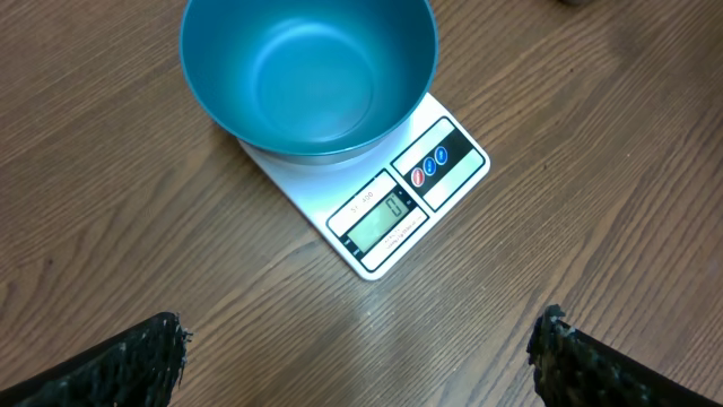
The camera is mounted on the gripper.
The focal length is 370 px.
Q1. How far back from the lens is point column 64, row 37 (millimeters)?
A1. approximately 338 mm

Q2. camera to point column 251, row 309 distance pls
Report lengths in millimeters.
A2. approximately 289 mm

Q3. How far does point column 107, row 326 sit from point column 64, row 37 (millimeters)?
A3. approximately 268 mm

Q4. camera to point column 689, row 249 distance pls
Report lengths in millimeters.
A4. approximately 328 mm

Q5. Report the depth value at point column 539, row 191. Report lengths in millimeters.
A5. approximately 331 mm

